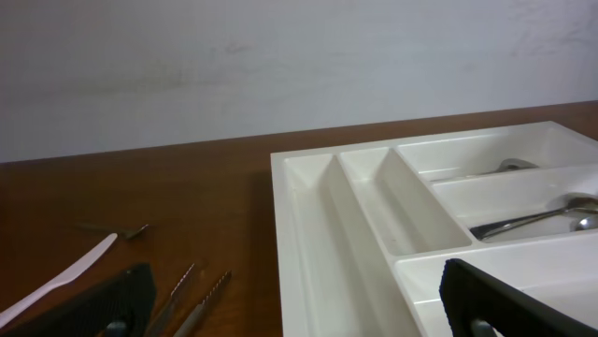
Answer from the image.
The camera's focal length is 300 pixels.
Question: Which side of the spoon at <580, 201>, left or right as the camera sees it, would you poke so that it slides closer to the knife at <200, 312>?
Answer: right

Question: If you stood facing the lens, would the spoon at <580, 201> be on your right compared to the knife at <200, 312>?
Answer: no

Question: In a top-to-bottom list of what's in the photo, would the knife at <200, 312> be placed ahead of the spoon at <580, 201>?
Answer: no

